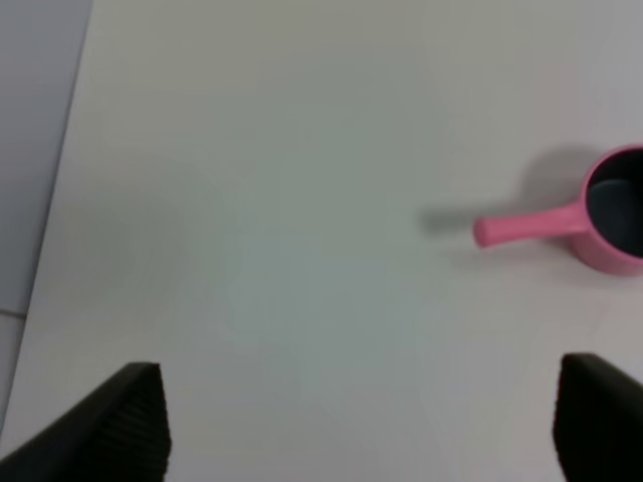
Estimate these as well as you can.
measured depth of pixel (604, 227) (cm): 45.5
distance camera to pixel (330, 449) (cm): 42.9
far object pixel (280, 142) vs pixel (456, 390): pixel (280, 142)
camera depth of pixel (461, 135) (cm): 49.7
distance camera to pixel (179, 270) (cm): 47.8
